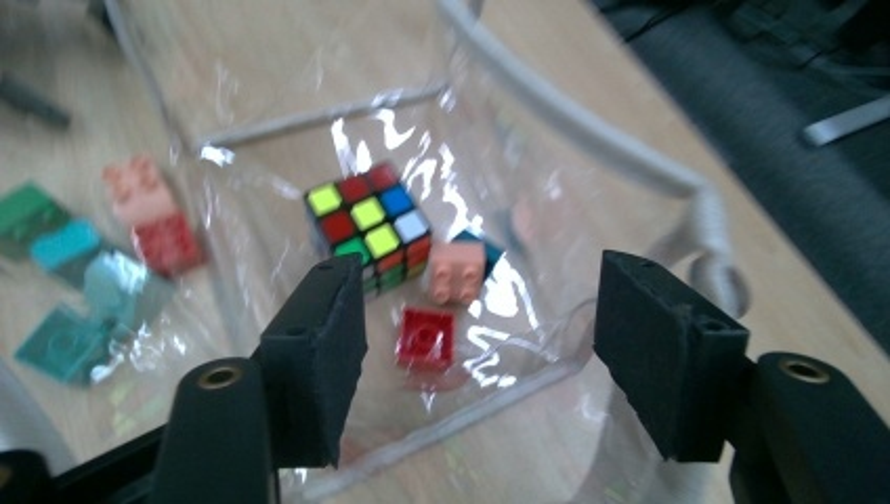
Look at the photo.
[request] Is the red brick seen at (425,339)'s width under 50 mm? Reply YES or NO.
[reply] YES
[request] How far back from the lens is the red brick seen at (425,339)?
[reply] 274 mm
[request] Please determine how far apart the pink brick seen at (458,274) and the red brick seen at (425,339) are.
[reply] 44 mm
